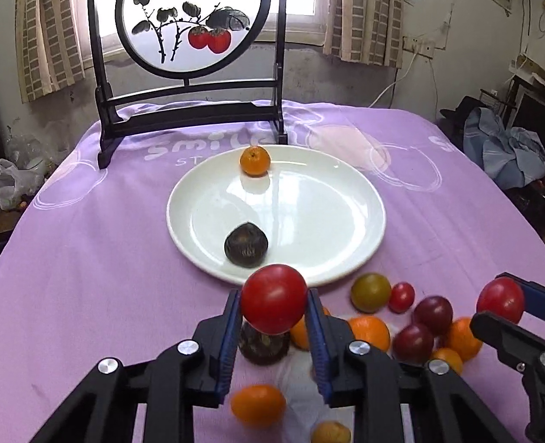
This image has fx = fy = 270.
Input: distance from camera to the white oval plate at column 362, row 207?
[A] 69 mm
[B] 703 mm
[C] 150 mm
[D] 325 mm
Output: D
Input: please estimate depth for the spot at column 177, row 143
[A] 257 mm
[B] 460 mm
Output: B
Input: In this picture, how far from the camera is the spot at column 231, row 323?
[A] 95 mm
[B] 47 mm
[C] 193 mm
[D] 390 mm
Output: A
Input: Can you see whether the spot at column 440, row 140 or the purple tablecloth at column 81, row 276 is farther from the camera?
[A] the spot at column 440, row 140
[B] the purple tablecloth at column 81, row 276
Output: A
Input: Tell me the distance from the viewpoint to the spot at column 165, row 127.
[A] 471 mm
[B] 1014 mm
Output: A
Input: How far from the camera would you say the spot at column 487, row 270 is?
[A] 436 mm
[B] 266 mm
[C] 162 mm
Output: B
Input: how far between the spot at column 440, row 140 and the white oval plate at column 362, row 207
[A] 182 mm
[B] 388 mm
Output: B
